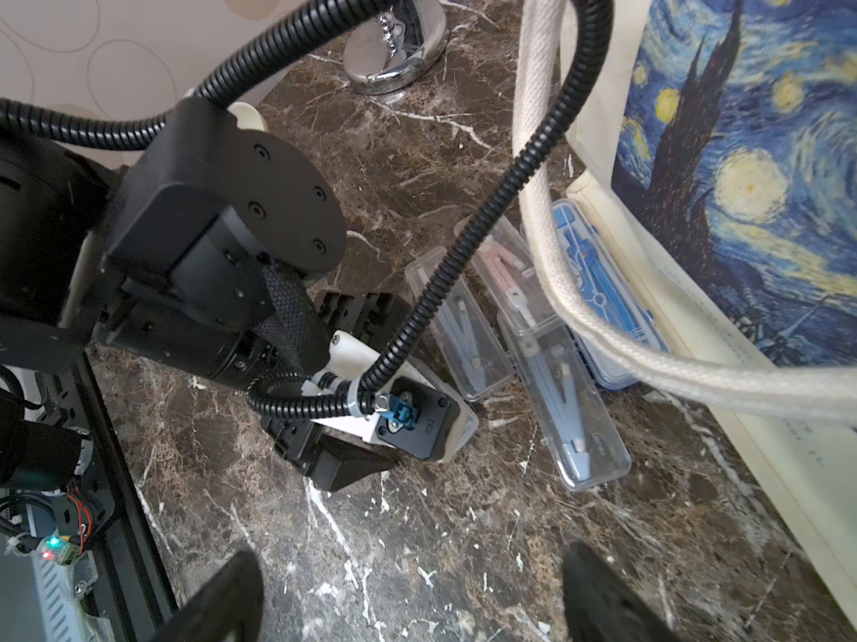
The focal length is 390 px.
need to line the fingers up with the pale blue compass at column 571, row 415, which way, left or right?
right
camera to the pink compass at column 502, row 275 distance pls
[centimetres] Number only.
31.6
Looking at the image, does the grey-blue compass at column 465, row 337 sit to the right of the end effector?
yes
How far laterally do the gripper fingers have to travel to be aligned with the pink compass at column 502, row 275 in centimetres?
right by 7.3
How much approach distance remains between the fingertips and the pale blue compass at column 571, row 415 in centimetres? Number only.
16.2
Would moving the gripper 40cm in its pointing direction leave it still before the grey-blue compass at column 465, row 337?
no
